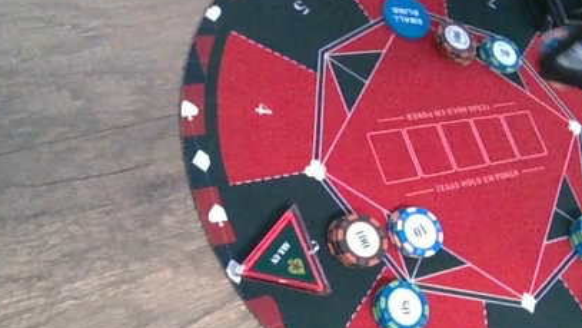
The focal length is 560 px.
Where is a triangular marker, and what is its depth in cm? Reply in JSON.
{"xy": [285, 259], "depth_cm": 39.4}
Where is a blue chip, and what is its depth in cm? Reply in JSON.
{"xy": [405, 13], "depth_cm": 51.7}
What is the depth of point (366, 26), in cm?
50.0
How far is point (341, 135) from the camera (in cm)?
45.1
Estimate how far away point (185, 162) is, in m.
0.40
